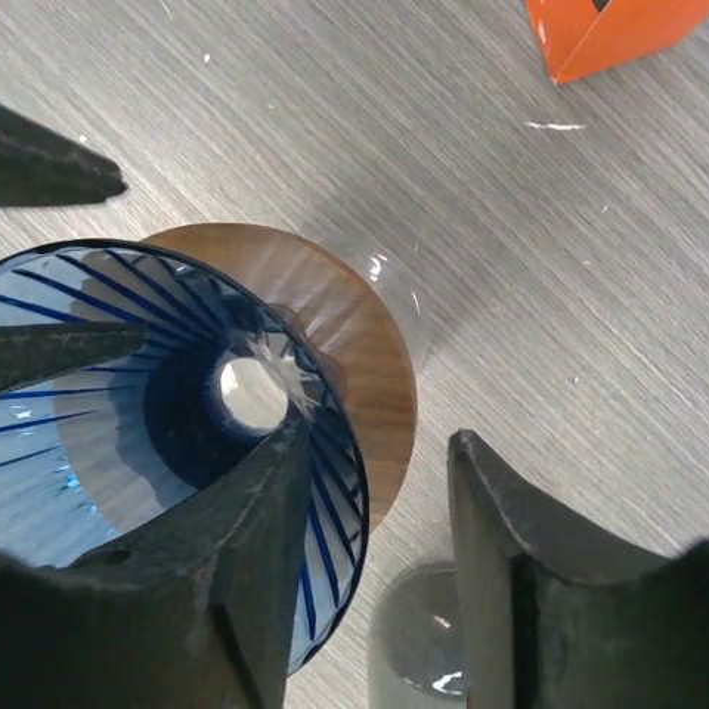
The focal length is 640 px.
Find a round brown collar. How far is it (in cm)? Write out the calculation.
Position in the image: (364, 340)
Edge pixels: (229, 223), (411, 454)
Apparent span = sqrt((411 - 229)^2 + (454 - 223)^2) = 294 px
Real span: about 7.4 cm
Distance from the camera = focal length * real span / apparent span = 640 * 7.4 / 294 = 16.1 cm
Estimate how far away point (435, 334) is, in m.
0.30
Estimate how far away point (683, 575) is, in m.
0.04
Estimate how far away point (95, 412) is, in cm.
16.0
